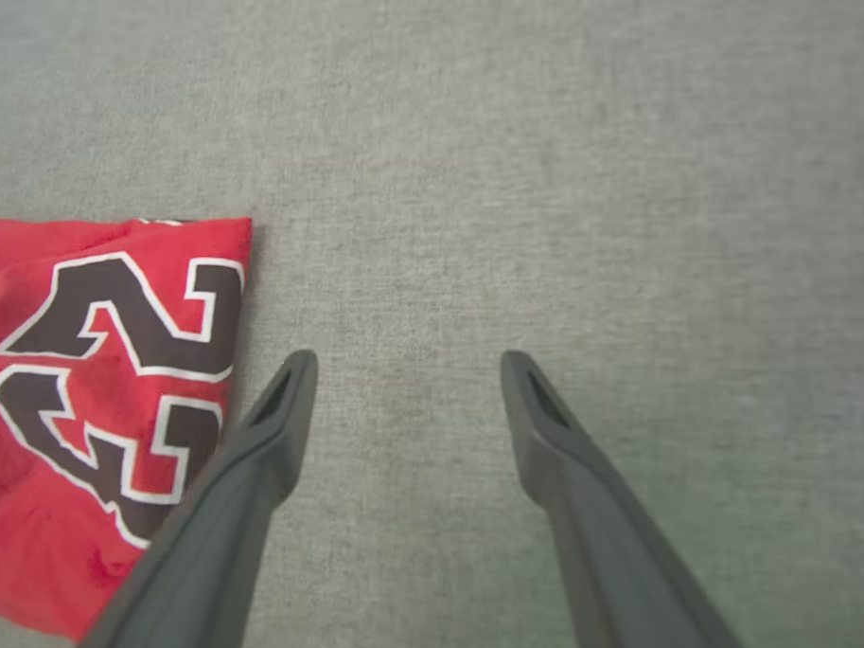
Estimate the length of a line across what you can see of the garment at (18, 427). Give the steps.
Real span ≈ 14.6 cm
Opposite edges: (13, 621), (25, 224)
Span in the image = √((25 − 13)² + (621 − 224)²) = 397 px
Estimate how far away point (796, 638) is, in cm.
10.2
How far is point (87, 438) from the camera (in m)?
0.13
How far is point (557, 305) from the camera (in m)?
0.13
